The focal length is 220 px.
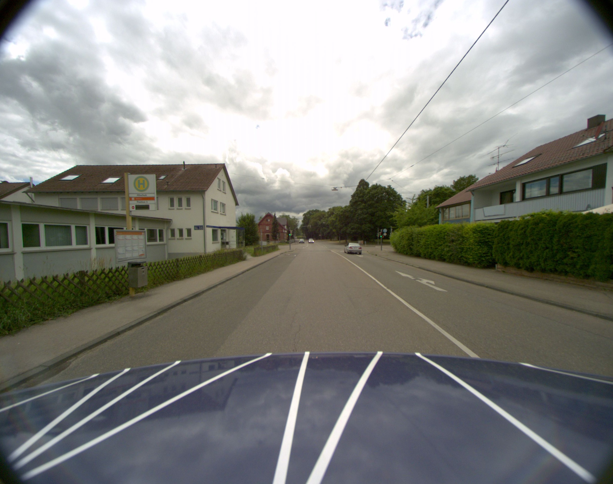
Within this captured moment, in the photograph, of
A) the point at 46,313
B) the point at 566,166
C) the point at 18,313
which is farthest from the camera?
the point at 566,166

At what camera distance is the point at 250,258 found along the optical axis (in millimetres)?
19557

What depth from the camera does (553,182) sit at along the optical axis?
15.9 m

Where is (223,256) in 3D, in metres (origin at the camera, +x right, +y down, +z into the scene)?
(-5.28, 0.73, 13.54)

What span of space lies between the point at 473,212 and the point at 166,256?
1181 inches

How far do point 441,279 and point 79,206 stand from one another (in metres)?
31.9

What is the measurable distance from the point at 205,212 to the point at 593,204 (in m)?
27.9

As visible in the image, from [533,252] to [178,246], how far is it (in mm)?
25803

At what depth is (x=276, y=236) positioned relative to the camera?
6971cm

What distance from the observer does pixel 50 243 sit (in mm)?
12300

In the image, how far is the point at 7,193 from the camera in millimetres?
25759

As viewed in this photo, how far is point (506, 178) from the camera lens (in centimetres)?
1691

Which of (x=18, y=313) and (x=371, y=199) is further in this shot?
(x=371, y=199)

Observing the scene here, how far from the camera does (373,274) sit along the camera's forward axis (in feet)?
35.1

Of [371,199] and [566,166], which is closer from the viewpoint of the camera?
[566,166]

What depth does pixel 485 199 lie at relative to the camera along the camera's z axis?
20.1m

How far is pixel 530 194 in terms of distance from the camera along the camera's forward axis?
52.6ft

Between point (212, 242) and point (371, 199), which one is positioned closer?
point (212, 242)

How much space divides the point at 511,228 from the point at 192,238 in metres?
24.1

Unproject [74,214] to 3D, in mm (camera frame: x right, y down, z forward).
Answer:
(-14319, -1842, 13210)

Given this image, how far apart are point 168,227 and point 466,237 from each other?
24908mm

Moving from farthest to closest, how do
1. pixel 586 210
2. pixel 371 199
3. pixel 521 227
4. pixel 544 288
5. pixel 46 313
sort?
pixel 371 199
pixel 586 210
pixel 521 227
pixel 544 288
pixel 46 313

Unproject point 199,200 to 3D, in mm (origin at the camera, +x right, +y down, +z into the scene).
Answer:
(-10783, -4387, 21561)
